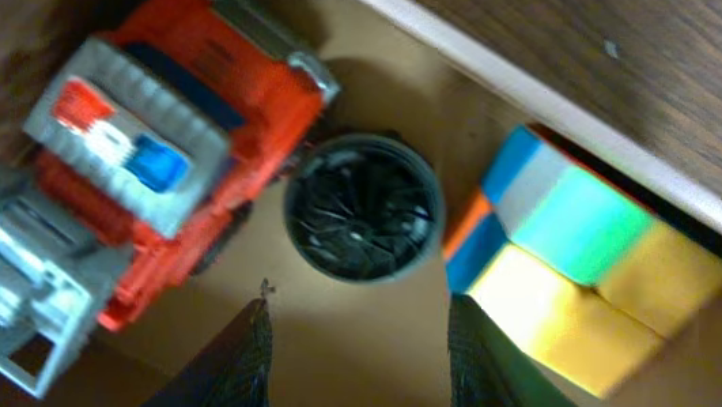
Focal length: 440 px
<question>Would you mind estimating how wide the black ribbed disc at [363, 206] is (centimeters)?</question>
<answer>5.1 centimeters</answer>
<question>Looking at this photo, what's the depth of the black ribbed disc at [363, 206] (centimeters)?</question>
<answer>14.1 centimeters</answer>
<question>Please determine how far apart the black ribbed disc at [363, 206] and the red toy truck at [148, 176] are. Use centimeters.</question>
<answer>6.7 centimeters</answer>
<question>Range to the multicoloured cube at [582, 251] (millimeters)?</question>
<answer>110 millimeters</answer>
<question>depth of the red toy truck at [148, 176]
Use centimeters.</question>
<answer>9.5 centimeters</answer>
